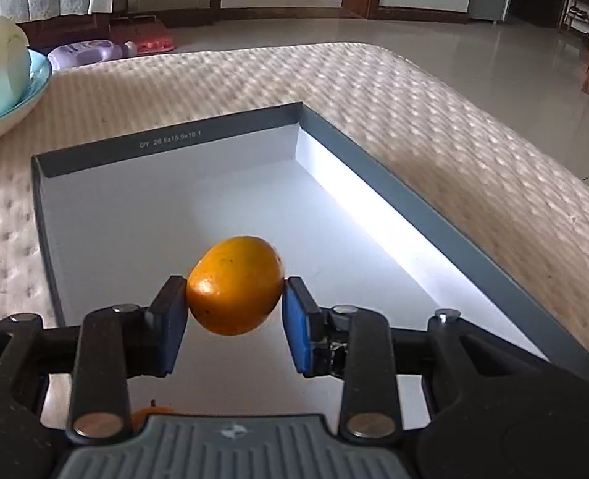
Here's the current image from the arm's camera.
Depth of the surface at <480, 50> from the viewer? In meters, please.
2.397 m.
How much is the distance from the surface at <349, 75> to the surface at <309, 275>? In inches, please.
11.6 in.
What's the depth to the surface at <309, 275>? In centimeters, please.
23.3 cm.
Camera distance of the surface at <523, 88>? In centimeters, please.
204.8 cm.
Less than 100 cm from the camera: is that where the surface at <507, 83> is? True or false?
False.
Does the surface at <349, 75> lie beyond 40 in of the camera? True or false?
False.
